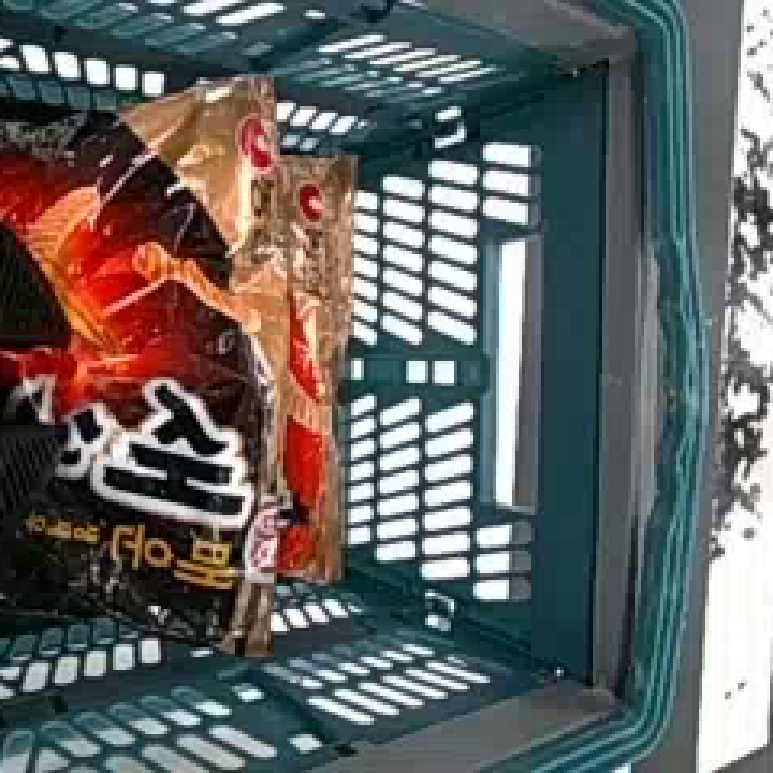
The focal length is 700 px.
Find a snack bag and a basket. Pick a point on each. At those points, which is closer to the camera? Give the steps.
Snack bag: pixel (317, 178), depth ≈ 27.4 cm
Basket: pixel (484, 658), depth ≈ 22.4 cm
Depths: 22.4 < 27.4
Answer: basket
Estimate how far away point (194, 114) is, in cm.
20.0
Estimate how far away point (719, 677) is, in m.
2.007
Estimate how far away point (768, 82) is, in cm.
200.1
